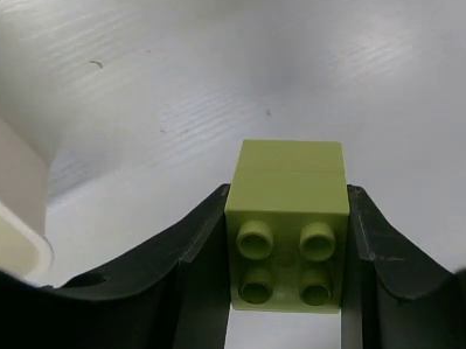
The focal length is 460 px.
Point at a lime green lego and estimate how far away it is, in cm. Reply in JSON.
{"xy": [289, 204], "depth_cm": 11.8}
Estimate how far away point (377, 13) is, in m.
0.24
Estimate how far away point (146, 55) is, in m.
0.21
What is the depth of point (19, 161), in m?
0.20
